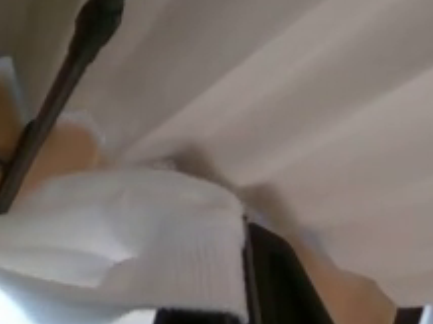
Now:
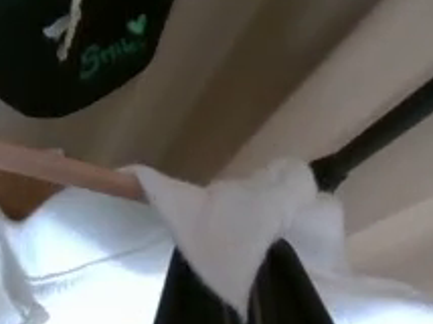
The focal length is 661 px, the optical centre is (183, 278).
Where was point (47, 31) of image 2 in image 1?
out of view
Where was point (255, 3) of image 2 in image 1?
out of view
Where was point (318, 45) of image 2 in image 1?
out of view
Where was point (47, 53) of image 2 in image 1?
out of view
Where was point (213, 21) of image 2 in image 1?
out of view
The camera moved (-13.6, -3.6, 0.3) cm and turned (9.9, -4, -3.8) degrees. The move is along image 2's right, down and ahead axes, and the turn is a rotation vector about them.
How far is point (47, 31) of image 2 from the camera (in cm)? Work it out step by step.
Match in image 1: out of view, so can't triangulate
Depth ≈ 55.7 cm
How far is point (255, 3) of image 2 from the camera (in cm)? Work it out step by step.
Match in image 1: out of view, so can't triangulate
Depth ≈ 83.1 cm
